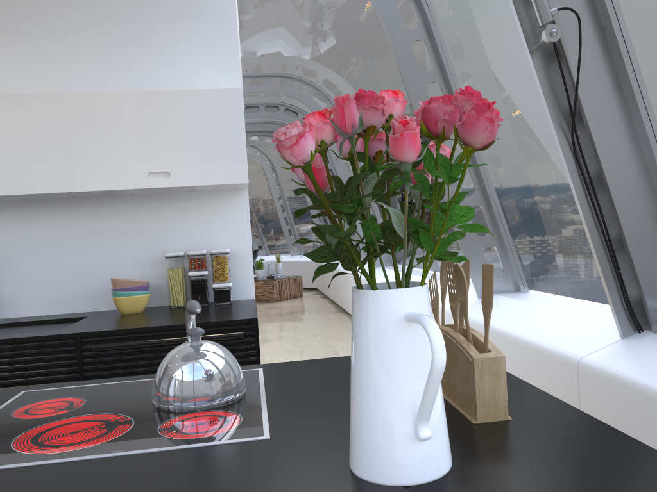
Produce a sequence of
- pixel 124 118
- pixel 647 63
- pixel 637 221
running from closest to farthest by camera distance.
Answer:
1. pixel 647 63
2. pixel 637 221
3. pixel 124 118

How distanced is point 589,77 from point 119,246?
8.46 feet

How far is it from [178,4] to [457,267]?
2.87 metres

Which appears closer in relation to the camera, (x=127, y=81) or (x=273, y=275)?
(x=127, y=81)

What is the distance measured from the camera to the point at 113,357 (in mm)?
2538

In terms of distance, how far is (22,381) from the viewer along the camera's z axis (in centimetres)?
249

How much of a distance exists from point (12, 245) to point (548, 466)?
3201 mm

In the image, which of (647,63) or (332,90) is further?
(332,90)

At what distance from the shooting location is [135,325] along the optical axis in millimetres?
2634

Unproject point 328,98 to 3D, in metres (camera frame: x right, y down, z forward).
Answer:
(0.00, -1.87, 7.23)

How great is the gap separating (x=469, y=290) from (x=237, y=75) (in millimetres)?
2266

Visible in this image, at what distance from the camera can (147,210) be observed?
3329 millimetres

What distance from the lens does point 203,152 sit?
9.95 ft

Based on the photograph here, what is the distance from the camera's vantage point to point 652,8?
6.70ft

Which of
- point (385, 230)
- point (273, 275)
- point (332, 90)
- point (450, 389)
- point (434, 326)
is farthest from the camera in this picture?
point (273, 275)

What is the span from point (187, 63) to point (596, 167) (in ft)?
7.56

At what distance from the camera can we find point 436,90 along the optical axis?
13.5 ft

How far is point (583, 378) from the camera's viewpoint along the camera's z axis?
92.2 inches

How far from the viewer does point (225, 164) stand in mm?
3051

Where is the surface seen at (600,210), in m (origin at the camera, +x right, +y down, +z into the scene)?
(1.13, -0.15, 2.35)

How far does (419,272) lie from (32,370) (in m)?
4.25

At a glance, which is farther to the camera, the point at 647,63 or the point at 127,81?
the point at 127,81

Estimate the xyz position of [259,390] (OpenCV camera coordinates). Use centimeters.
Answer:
(-17, 35, 138)
